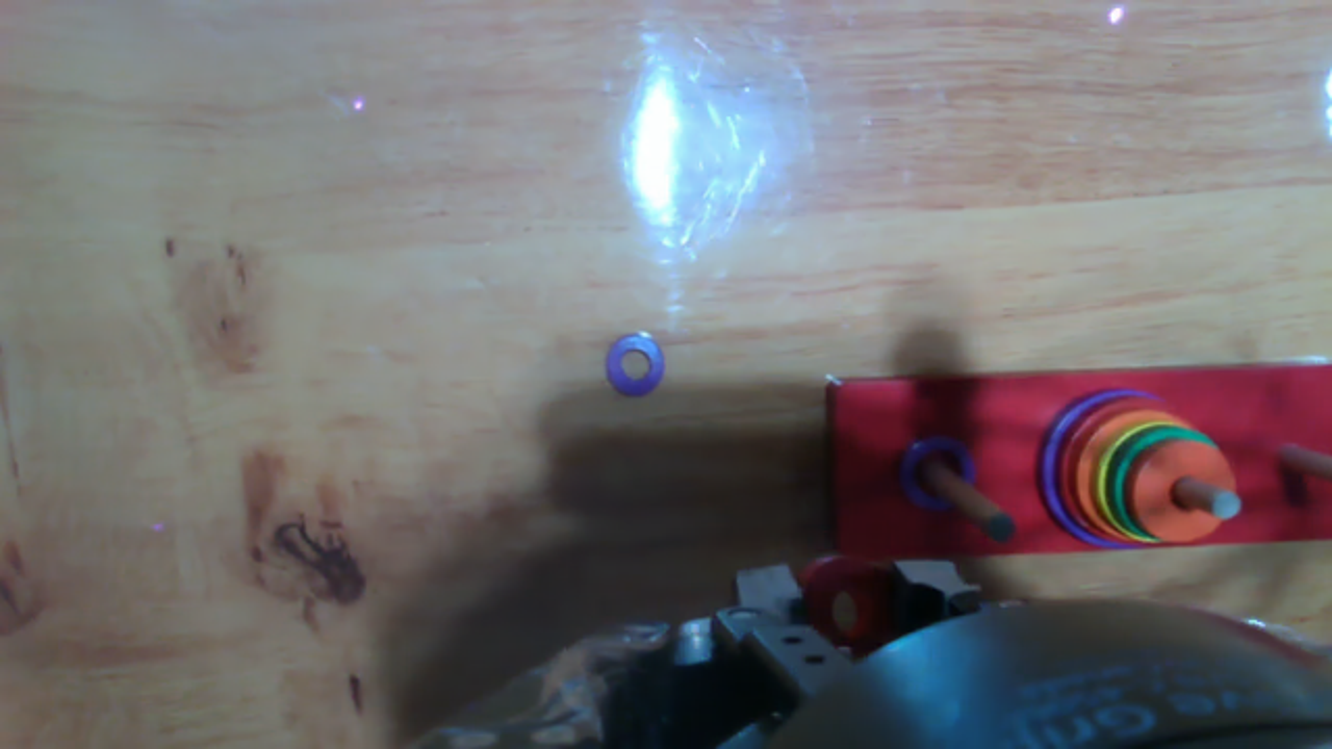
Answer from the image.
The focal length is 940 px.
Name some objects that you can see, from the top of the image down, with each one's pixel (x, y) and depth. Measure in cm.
- purple ring: [627, 385], 31.0 cm
- red wooden peg board: [1249, 412], 31.4 cm
- orange ring: [1110, 429], 28.5 cm
- orange ring: [1077, 440], 29.4 cm
- purple ring: [920, 450], 30.6 cm
- purple ring: [1052, 456], 30.3 cm
- green ring: [1122, 460], 27.6 cm
- orange ring: [1151, 479], 26.9 cm

